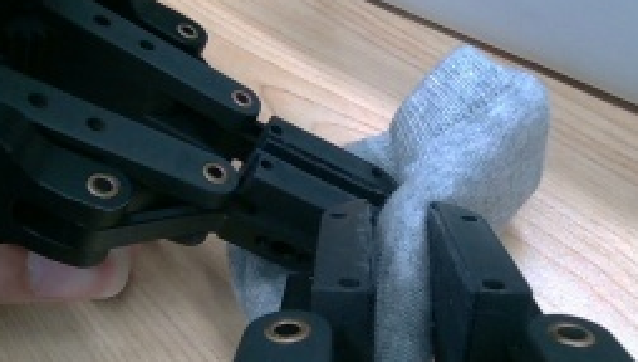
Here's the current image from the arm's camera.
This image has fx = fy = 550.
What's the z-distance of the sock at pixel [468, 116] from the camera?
0.101 metres
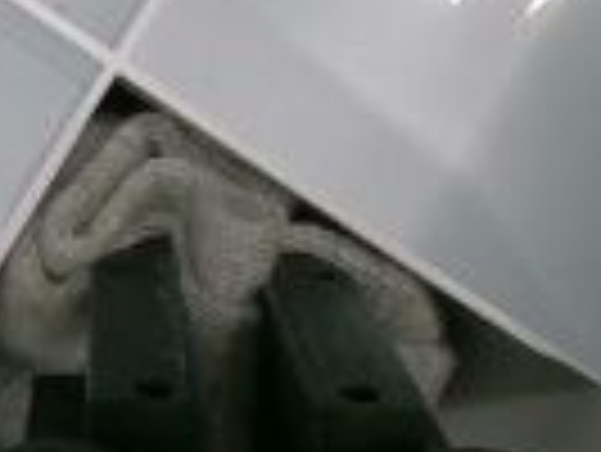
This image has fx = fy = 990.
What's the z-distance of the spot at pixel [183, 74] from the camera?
0.146 metres
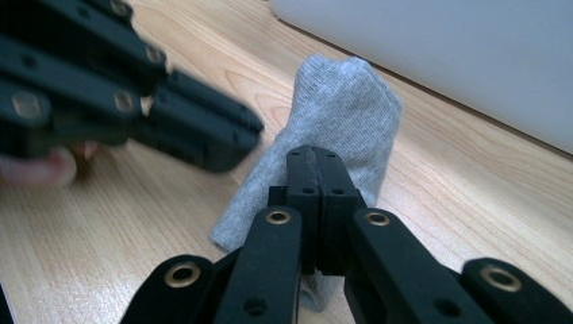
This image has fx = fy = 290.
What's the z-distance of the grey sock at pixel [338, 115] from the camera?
0.090 metres
